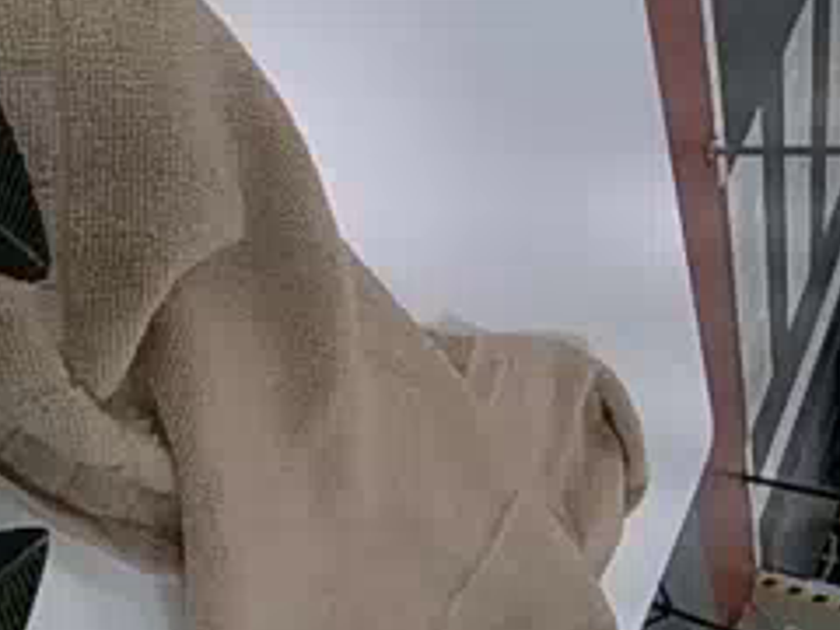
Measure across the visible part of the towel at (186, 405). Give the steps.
Actual span: about 14.0 cm
Opposite edges: (71, 532), (342, 235)
Apparent span = sqrt((342 - 71)^2 + (532 - 235)^2) = 402 px
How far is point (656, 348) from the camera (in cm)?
68.3
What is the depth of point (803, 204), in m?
4.804
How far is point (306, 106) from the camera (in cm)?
30.2
